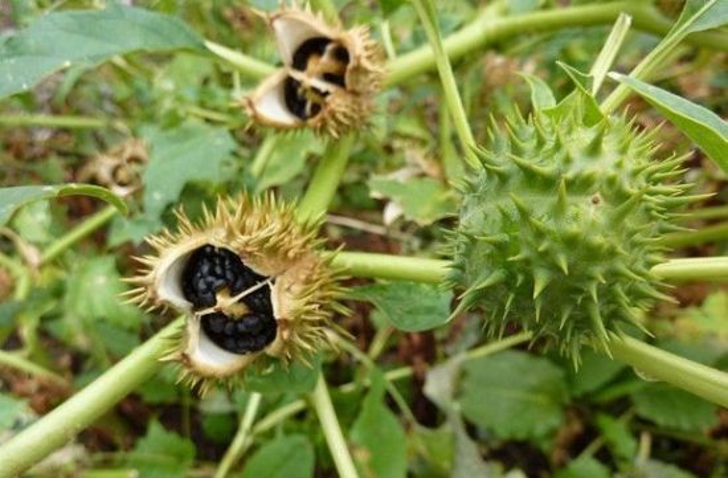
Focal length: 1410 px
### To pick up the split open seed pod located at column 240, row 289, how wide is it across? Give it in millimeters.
44 mm

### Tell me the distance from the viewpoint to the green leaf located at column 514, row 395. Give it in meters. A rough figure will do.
0.41 m.

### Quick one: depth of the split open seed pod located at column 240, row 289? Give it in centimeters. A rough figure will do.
30 cm.

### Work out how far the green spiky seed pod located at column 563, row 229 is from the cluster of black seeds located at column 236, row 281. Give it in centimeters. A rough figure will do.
8 cm

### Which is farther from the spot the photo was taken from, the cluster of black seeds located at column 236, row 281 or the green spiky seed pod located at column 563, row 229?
Looks like the cluster of black seeds.

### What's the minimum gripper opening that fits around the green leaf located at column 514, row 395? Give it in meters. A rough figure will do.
Best guess: 0.03 m.

